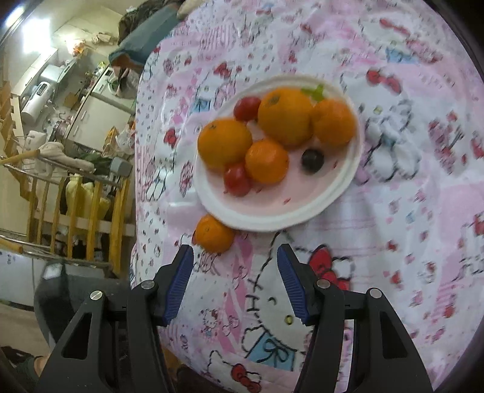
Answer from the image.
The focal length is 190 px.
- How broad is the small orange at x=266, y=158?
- About 0.042 m.
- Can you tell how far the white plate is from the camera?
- Maybe 0.171 m.
